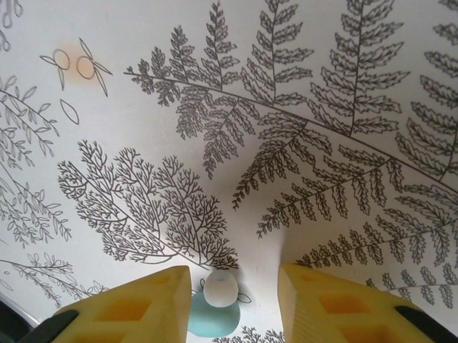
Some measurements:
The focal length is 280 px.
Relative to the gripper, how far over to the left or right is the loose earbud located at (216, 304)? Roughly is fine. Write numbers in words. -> Six millimetres to the left.
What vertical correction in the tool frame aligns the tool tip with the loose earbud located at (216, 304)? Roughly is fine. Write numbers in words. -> Ten millimetres down.
